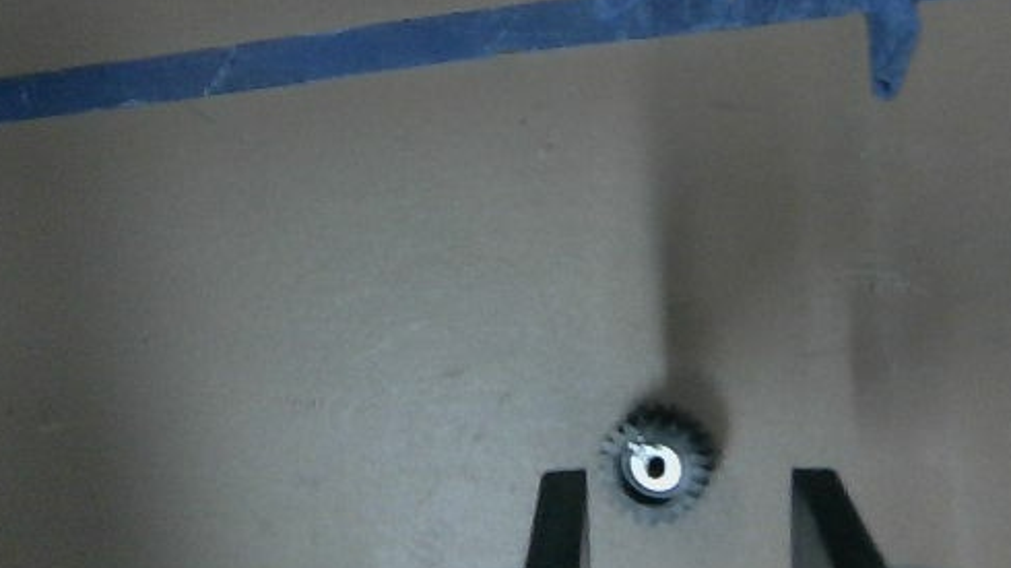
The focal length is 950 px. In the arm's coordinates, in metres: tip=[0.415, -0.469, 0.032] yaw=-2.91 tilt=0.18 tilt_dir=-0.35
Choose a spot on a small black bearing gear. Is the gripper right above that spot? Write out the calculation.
Small black bearing gear: at (655, 465)
Spot straight below the gripper: (702, 476)
Error right in the picture ~ -0.010 m
Error up in the picture ~ 0.001 m
Picture right, in the arm's axes = (cos(yaw), sin(yaw)) = (cos(-2.91), sin(-2.91)) = (-0.973, -0.230)
Picture up, in the arm's axes = (-sin(yaw), cos(yaw)) = (0.230, -0.973)
Move = error right * picture right + error up * picture up = -0.010 * (-0.973, -0.230) + 0.001 * (0.230, -0.973) = (0.010, 0.001) m
New position = tip + move = (0.415, -0.469) + (0.010, 0.001) = (0.425, -0.468) m
Distance to move = sqrt(0.010**2 + 0.001**2) = 0.010 m
Lined up (within 0.02 m)? 0.010 < 0.02, so yes
